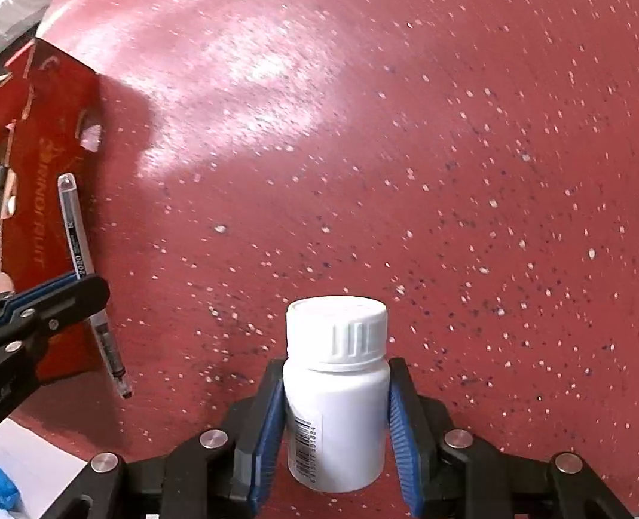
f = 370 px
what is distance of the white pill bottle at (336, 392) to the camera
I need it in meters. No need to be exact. approx. 0.09 m
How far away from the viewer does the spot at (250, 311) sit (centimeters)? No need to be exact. approx. 23 cm
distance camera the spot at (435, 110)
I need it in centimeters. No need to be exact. approx. 21 cm
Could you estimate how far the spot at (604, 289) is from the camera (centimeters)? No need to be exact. approx. 18 cm
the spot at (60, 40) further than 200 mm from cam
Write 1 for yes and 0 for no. 1
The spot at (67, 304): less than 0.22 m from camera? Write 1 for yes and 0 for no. 1
